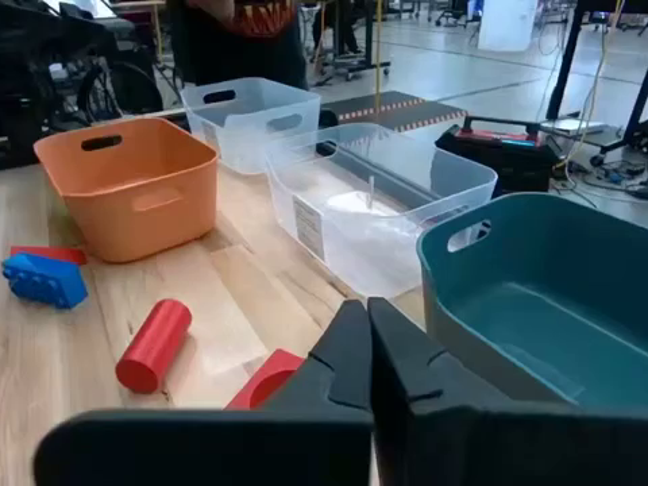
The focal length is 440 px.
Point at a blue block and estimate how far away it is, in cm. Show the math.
Position in the image: (46, 281)
Edges: (2, 272), (85, 289)
Size in the image = √((85 − 2)² + (289 − 272)²) = 85 px
True size ≈ 6.9 cm
Depth = focal length × true size / size in the image = 440 × 6.9 / 85 = 35.7 cm
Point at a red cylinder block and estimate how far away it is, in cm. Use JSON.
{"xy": [153, 343], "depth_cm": 28.0}
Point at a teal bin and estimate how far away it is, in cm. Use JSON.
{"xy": [578, 297], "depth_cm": 32.6}
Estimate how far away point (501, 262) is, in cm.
34.2
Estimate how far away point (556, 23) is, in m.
5.042
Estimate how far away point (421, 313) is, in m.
0.338
